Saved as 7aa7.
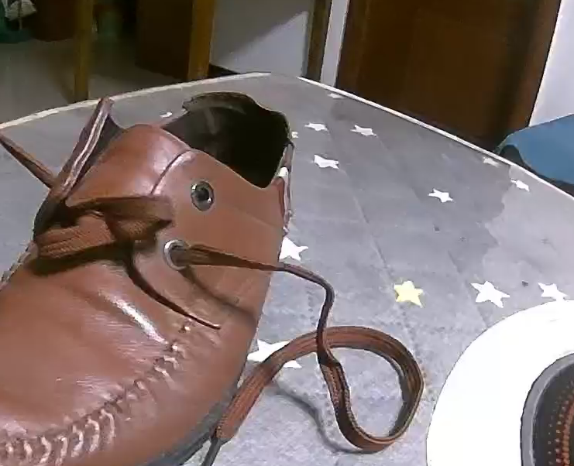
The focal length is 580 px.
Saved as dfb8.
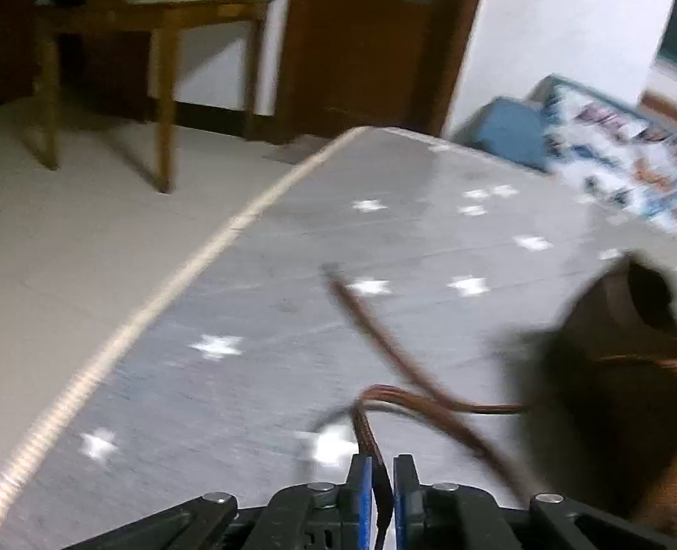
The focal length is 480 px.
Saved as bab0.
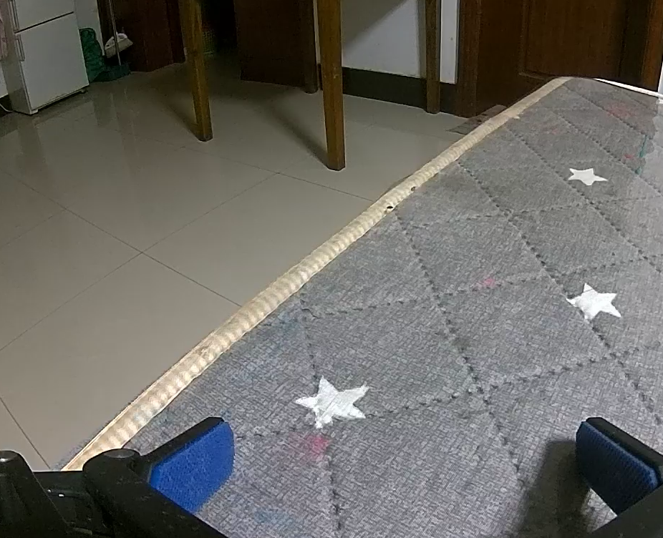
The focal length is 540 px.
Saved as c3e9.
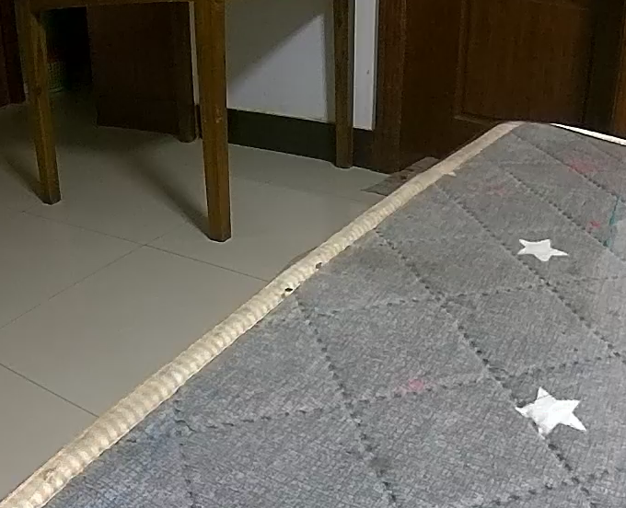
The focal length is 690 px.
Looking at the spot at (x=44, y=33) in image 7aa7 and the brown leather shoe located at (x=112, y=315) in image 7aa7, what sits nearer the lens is the brown leather shoe located at (x=112, y=315) in image 7aa7.
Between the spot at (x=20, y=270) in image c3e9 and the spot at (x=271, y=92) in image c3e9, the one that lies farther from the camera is the spot at (x=271, y=92) in image c3e9.
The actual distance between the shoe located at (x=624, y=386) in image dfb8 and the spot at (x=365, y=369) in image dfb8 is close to 13.9 centimeters.
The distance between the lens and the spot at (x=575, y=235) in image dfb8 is 46.3 centimeters.
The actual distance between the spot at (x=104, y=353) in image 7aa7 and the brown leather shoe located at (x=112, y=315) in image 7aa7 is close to 1.6 centimeters.
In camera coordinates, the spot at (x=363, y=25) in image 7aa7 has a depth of 234.3 centimeters.
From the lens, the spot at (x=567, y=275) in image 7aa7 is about 39.9 centimeters away.
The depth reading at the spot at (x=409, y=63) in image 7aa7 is 249.5 centimeters.
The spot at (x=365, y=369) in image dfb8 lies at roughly 26.0 centimeters from the camera.
